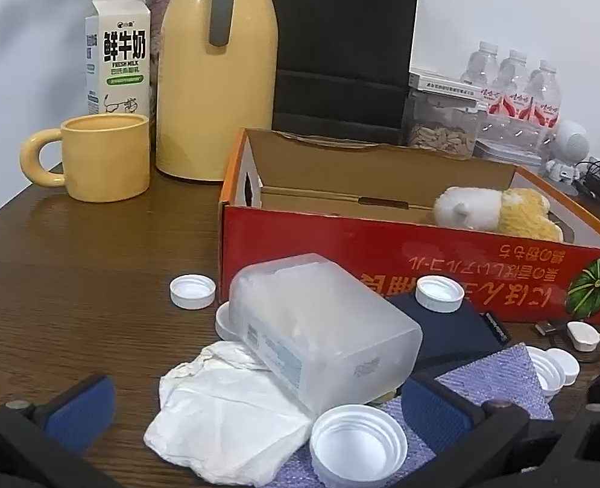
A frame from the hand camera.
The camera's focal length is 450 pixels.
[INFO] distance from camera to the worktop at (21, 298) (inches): 10.3
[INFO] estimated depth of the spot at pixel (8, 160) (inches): 28.1
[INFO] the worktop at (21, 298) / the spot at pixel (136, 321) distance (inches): 3.5
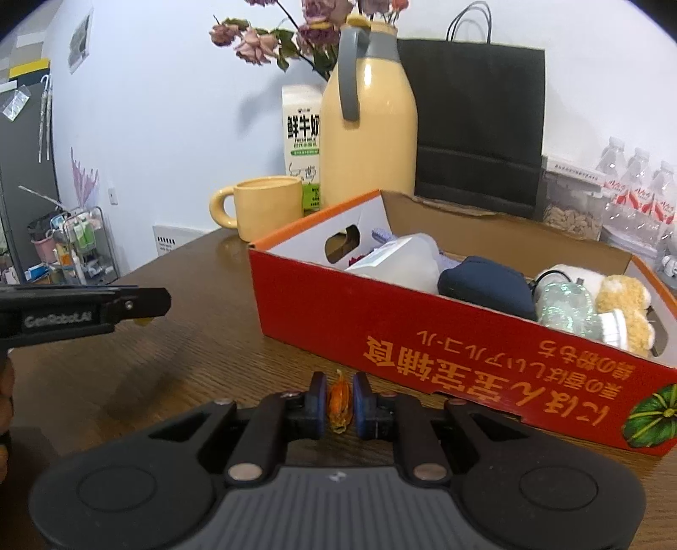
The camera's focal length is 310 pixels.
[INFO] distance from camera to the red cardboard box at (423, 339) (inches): 6.2
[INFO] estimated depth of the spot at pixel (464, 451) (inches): 2.7
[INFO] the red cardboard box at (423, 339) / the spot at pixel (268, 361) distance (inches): 4.1
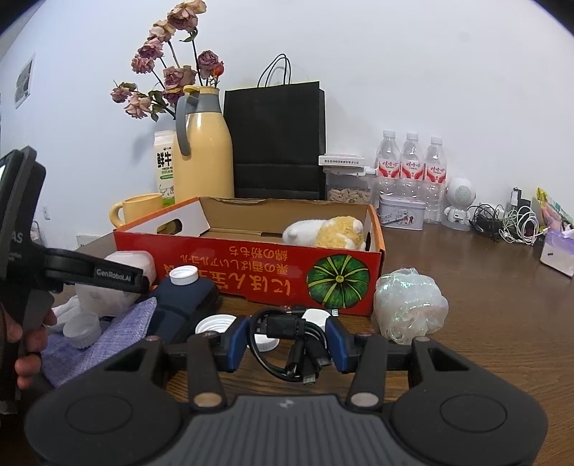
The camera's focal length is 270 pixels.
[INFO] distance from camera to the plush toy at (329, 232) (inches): 12.8
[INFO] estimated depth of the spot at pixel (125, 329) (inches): 6.7
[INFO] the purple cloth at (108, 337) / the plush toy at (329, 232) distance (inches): 10.5
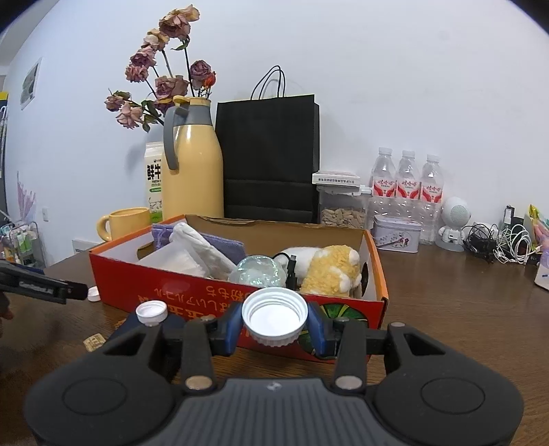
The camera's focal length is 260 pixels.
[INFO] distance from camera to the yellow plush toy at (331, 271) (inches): 10.4
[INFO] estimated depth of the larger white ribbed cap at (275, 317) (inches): 5.0
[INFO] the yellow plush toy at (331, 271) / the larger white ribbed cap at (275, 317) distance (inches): 5.9
